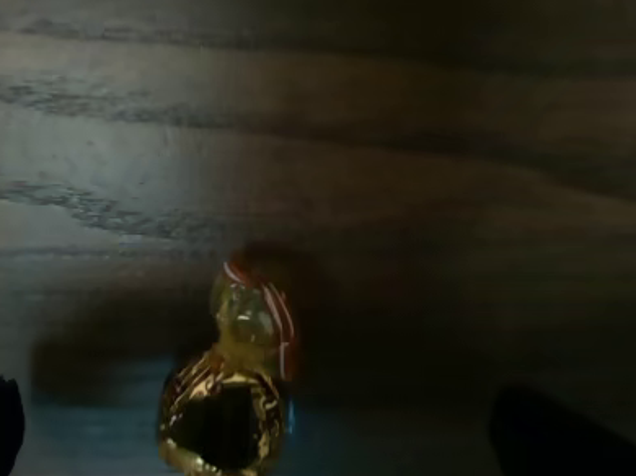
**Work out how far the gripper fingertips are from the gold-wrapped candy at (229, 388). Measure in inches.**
0.5

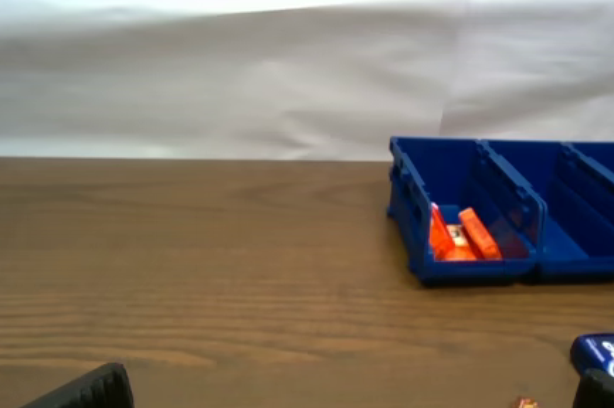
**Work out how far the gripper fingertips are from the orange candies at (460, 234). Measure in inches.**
14.4

